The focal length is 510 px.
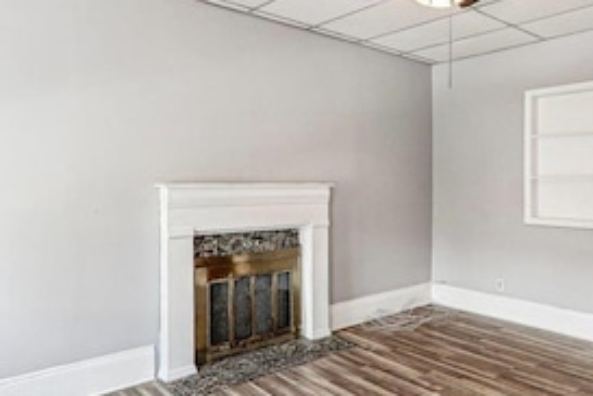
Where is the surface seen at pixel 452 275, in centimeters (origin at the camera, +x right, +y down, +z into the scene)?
(167, 79, 516)

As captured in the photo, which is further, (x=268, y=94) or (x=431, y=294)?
(x=431, y=294)

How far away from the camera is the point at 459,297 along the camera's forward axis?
200 inches

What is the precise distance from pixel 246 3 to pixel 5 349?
2.68m

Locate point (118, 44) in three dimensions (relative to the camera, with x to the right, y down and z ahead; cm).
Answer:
(-112, -100, 339)

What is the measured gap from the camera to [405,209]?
515 cm

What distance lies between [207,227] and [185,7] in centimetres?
157

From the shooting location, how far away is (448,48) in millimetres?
4680

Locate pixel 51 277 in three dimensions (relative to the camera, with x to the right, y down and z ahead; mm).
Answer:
(-1424, 461, 3198)

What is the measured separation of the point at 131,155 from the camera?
3465mm

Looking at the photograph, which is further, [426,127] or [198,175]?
[426,127]

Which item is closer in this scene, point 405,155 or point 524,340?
point 524,340

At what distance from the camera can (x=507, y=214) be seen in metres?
4.67

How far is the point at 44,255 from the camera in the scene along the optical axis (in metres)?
3.17

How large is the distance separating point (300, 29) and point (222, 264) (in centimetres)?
206

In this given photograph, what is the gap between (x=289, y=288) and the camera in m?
4.28

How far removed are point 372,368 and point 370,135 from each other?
2.19 metres

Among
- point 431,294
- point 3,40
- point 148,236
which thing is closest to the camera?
point 3,40

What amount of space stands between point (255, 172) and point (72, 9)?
1.65 meters

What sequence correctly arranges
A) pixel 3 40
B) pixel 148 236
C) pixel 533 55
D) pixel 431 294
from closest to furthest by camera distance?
pixel 3 40, pixel 148 236, pixel 533 55, pixel 431 294

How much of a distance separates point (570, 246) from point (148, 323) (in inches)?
136

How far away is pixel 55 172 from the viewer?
3187 millimetres

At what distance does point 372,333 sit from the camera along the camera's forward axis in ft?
14.4
